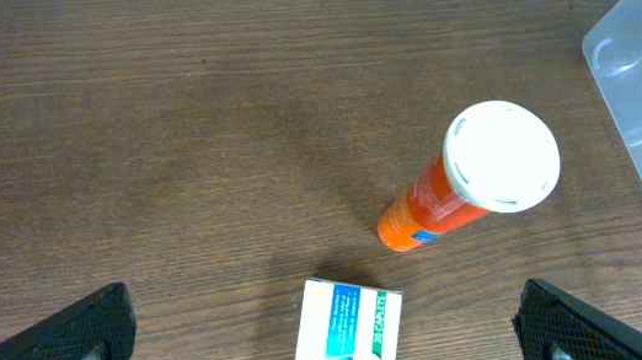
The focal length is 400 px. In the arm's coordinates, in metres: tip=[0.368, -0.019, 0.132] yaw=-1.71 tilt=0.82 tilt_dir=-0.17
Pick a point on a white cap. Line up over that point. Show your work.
White cap: at (502, 157)
Going straight down, the gripper lands at: (319, 308)
Error right in the picture ~ 0.052 m
Error up in the picture ~ 0.042 m
Picture right, in the arm's axes = (cos(yaw), sin(yaw)) = (cos(-1.71), sin(-1.71)) = (-0.139, -0.990)
Picture up, in the arm's axes = (-sin(yaw), cos(yaw)) = (0.990, -0.139)
Move = error right * picture right + error up * picture up = 0.052 * (-0.139, -0.990) + 0.042 * (0.990, -0.139) = (0.034, -0.057) m
Target = tip + move = (0.368, -0.019) + (0.034, -0.057) = (0.402, -0.076) m
Length of the move = sqrt(0.034**2 + (-0.057)**2) = 0.066 m
Lined up before moving (within 0.02 m)? 0.066 >= 0.02, so no
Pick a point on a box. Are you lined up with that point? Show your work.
Box: at (348, 332)
Going straight down, the gripper lands at: (319, 308)
Error right in the picture ~ 0.016 m
Error up in the picture ~ -0.010 m
Picture right, in the arm's axes = (cos(yaw), sin(yaw)) = (cos(-1.71), sin(-1.71)) = (-0.139, -0.990)
Picture up, in the arm's axes = (-sin(yaw), cos(yaw)) = (0.990, -0.139)
Move = error right * picture right + error up * picture up = 0.016 * (-0.139, -0.990) + (-0.010) * (0.990, -0.139) = (-0.012, -0.014) m
Target = tip + move = (0.368, -0.019) + (-0.012, -0.014) = (0.356, -0.033) m
Length of the move = sqrt((-0.012)**2 + (-0.014)**2) = 0.018 m
Lined up (within 0.02 m)? 0.018 < 0.02, so yes
